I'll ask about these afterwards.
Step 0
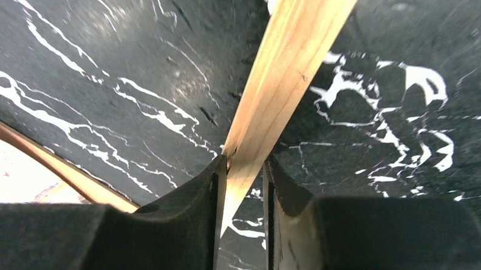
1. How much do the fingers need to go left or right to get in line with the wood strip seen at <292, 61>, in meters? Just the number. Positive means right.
0.021
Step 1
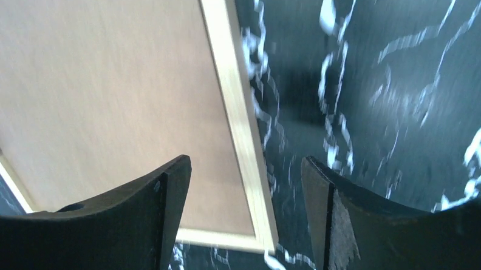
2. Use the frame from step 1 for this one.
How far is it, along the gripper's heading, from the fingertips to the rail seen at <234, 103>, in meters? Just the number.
0.053
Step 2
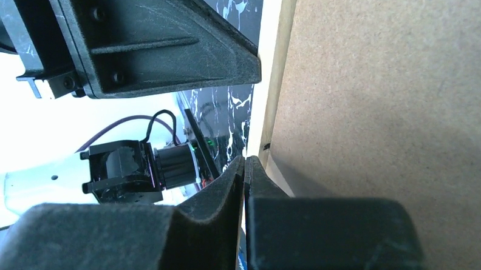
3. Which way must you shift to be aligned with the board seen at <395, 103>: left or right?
right
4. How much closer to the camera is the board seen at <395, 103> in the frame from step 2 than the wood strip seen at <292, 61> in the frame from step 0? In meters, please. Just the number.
0.022
